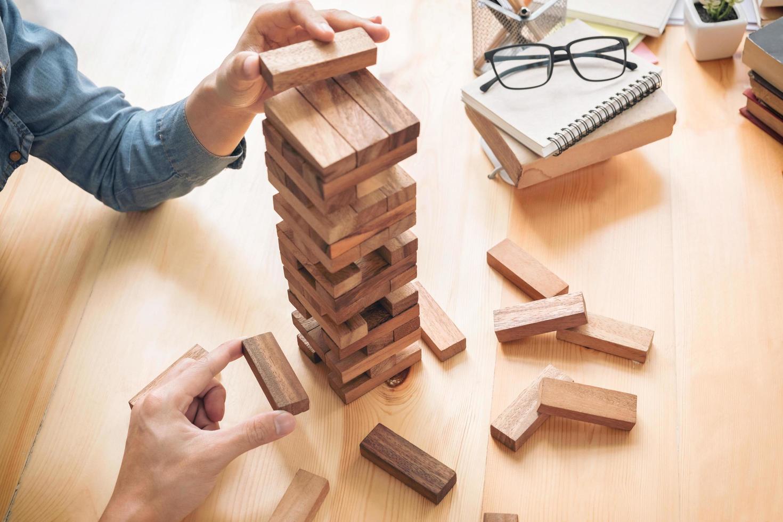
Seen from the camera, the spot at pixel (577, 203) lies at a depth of 109 centimeters.
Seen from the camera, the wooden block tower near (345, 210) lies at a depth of 83 centimeters.
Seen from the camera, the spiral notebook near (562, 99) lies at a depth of 108 centimeters.
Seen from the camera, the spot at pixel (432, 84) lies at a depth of 119 centimeters.
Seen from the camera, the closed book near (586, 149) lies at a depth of 107 centimeters.
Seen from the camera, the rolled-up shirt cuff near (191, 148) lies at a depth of 103 centimeters.
